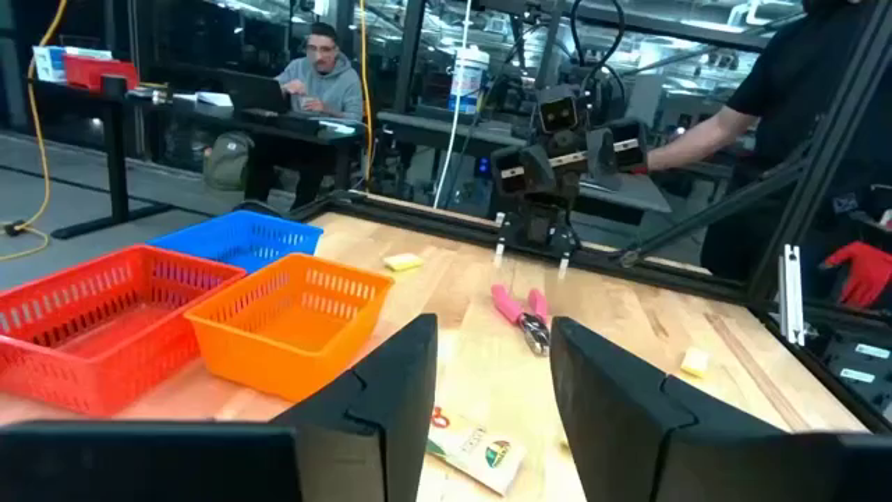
How close are the fingertips to the packet at pixel column 474, row 453, distance-wise? 254 mm.
